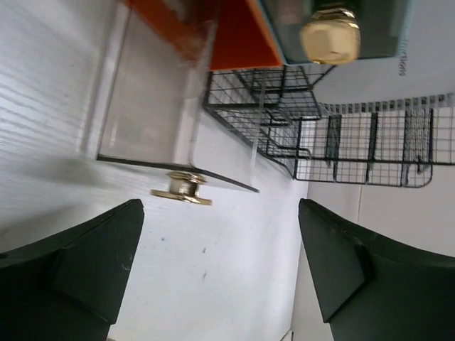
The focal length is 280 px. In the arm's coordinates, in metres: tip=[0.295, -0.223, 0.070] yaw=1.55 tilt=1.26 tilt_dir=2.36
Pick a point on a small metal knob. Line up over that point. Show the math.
Small metal knob: pixel (183, 187)
Spot straight below the gripper: (173, 200)
Error right in the image ≈ 0.007 m
Error up in the image ≈ 0.006 m
Image right, in the arm's axes = (cos(yaw), sin(yaw)) = (cos(1.55), sin(1.55)) = (0.021, 1.000)
Image up, in the arm's axes = (-sin(yaw), cos(yaw)) = (-1.000, 0.021)
Move = error right * image right + error up * image up = 0.007 * (0.021, 1.000) + 0.006 * (-1.000, 0.021) = (-0.006, 0.007) m
Goal = tip + move = (0.295, -0.223) + (-0.006, 0.007) = (0.289, -0.216) m
Distance to move = sqrt((-0.006)^2 + 0.007^2) = 0.009 m
Already lined up (within 0.02 m)? 0.009 < 0.02, so yes
